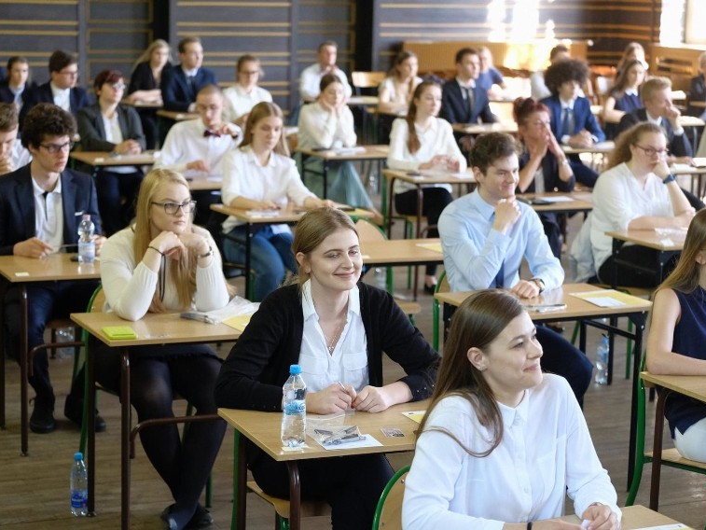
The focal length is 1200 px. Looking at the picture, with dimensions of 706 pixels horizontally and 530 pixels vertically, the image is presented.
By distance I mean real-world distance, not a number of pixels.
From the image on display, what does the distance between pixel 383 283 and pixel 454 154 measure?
1059 mm

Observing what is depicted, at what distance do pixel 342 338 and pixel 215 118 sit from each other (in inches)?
187

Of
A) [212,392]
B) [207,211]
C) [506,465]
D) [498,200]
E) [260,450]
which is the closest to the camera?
[506,465]

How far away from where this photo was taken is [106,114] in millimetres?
8672

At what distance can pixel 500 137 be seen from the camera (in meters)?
4.91

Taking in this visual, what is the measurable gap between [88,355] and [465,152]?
6.28 meters

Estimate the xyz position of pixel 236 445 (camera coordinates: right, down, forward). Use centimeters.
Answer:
(-31, 49, 323)

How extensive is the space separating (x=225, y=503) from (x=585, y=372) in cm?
146

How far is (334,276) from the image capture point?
11.1 feet

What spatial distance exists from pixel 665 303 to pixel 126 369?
1754mm

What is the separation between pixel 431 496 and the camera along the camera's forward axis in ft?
8.42

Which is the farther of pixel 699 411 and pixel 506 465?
pixel 699 411

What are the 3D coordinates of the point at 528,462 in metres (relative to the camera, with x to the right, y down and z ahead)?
(0.40, 0.45, 2.73)

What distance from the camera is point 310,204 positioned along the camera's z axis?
6.59 metres

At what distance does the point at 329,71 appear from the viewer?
1328 cm

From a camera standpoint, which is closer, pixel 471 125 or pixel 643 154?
pixel 643 154

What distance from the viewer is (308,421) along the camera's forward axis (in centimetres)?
318

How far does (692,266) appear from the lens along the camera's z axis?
3881 millimetres

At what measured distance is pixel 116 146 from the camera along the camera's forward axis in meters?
8.35

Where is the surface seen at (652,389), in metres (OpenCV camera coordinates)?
(1.43, 0.60, 5.77)

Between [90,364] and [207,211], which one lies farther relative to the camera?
[207,211]

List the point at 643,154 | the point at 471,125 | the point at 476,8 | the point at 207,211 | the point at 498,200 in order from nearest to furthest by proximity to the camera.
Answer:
the point at 498,200 → the point at 643,154 → the point at 207,211 → the point at 471,125 → the point at 476,8

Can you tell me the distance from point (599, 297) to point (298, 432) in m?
2.05
